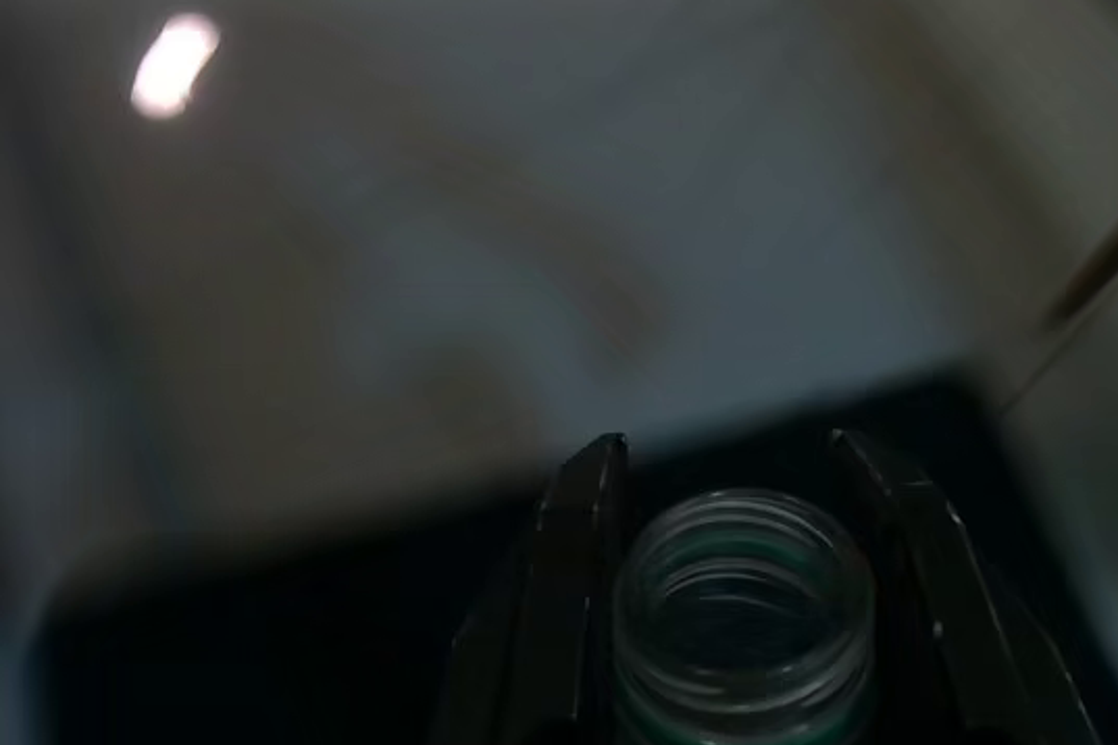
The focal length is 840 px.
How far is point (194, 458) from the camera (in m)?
0.794
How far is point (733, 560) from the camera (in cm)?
9.4
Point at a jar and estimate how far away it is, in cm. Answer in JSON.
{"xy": [742, 587], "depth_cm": 9.4}
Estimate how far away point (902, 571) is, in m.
0.080
